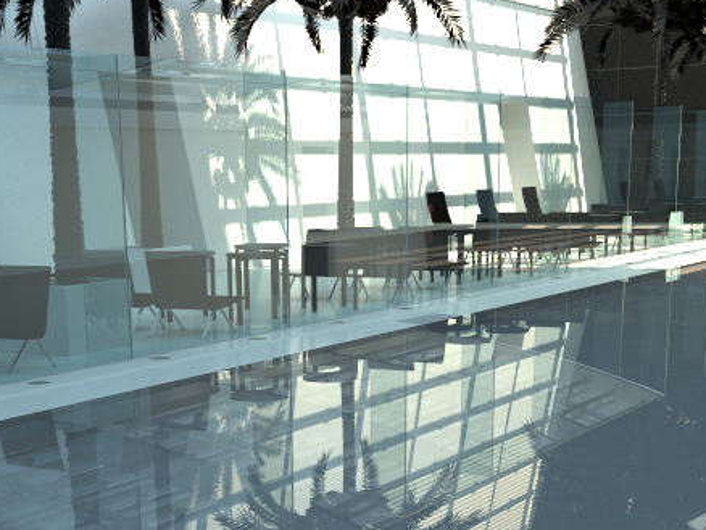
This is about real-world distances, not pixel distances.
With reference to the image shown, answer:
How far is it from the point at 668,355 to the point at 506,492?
5.99m

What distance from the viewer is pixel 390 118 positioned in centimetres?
1754

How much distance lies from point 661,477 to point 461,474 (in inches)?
43.7

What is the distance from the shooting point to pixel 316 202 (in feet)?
52.6

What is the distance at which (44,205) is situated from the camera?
12054 mm

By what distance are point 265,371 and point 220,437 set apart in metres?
3.20

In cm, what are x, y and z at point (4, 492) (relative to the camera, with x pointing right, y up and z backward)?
(-194, -123, -769)

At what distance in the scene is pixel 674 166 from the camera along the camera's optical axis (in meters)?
27.7

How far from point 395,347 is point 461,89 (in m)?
6.03

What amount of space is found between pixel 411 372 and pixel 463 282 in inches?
290

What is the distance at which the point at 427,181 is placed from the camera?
1848 cm

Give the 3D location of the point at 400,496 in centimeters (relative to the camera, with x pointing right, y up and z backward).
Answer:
(26, -122, -748)

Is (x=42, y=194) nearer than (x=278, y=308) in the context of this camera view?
Yes

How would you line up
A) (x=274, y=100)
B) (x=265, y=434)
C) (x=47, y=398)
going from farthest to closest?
(x=274, y=100) → (x=47, y=398) → (x=265, y=434)

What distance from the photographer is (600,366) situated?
492 inches

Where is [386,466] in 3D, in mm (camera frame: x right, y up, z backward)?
(201, -1170, -8299)

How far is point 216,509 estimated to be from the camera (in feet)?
23.7

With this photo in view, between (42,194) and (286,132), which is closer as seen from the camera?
(42,194)

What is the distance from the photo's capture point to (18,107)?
38.7 feet

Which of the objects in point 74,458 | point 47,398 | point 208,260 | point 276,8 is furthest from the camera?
point 276,8

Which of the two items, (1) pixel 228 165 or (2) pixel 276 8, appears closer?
(1) pixel 228 165

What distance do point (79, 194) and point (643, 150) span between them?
611 inches

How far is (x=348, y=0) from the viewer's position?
25.0m
